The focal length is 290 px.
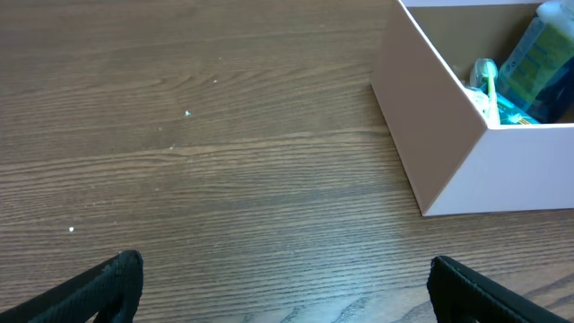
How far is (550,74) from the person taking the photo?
0.266 m

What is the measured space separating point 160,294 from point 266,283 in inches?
2.92

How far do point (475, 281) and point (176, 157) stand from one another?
0.261 m

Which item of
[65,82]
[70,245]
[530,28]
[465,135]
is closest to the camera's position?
[465,135]

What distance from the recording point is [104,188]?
257 mm

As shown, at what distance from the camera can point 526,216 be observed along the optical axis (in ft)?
0.790

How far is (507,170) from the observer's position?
0.640 ft

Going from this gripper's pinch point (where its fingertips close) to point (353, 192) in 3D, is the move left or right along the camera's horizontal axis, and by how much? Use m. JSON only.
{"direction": "right", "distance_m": 0.058}

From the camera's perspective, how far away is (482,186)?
210 mm

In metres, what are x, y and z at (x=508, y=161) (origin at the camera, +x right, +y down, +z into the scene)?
(0.144, 0.000, 0.188)

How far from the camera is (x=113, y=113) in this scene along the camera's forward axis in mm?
320

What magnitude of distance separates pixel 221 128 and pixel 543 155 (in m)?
0.264

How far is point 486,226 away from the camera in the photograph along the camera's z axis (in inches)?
9.25

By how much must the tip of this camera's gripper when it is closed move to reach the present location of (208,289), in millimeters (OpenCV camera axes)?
(-55, 55, 108)

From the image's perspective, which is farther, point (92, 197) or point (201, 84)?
point (201, 84)

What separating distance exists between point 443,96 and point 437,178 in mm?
61

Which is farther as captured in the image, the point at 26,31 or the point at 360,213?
the point at 26,31

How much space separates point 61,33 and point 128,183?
1.113 ft

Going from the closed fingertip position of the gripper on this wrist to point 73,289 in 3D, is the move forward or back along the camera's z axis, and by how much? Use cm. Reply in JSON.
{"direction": "back", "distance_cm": 2.8}

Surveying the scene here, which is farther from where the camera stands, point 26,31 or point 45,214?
point 26,31

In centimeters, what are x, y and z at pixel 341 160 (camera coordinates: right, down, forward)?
(5.1, -0.2, 27.8)

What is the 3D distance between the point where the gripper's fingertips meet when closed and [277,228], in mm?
140

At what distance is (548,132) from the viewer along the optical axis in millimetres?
167

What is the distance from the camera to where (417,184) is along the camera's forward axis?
0.815ft

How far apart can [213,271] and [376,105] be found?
0.242 metres

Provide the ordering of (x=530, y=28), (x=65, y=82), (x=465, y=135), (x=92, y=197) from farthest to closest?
(x=65, y=82) → (x=530, y=28) → (x=92, y=197) → (x=465, y=135)

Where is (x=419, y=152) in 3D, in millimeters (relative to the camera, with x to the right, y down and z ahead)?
(110, -8, 243)
